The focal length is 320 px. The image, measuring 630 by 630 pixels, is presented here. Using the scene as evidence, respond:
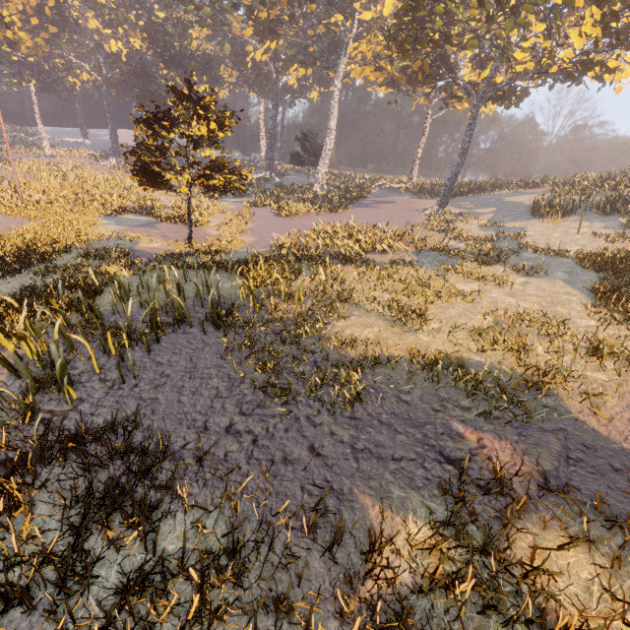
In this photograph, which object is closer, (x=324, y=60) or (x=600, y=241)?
(x=600, y=241)

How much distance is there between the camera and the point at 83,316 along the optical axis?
30.2 feet

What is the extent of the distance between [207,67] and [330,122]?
2343cm

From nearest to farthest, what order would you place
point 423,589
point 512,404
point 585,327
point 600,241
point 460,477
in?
point 423,589 → point 460,477 → point 512,404 → point 585,327 → point 600,241

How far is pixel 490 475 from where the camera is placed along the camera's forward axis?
445cm

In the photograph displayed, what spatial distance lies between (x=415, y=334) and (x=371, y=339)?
129cm

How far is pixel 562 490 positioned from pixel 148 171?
16.6 meters

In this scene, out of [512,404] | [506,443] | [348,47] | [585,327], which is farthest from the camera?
[348,47]

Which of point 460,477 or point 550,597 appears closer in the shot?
point 550,597

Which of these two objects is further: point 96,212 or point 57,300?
point 96,212

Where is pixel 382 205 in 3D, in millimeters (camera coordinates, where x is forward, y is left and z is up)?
(28375, -6074, 9887)

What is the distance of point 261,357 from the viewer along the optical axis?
7297 millimetres

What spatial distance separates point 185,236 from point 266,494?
1814cm

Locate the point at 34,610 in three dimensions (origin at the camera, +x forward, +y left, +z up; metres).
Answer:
(3.17, 2.82, -2.98)

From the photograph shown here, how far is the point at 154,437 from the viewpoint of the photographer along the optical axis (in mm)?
5238

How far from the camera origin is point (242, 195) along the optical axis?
34312 millimetres

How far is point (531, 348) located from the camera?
7.15 m

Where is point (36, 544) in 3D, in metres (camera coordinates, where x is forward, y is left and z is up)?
(3.54, 3.13, -2.59)

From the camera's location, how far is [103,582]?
127 inches

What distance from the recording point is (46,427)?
17.4ft

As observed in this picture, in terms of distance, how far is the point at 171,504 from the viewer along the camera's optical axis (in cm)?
421

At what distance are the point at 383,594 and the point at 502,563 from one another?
4.36ft

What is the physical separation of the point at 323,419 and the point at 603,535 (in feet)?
12.5
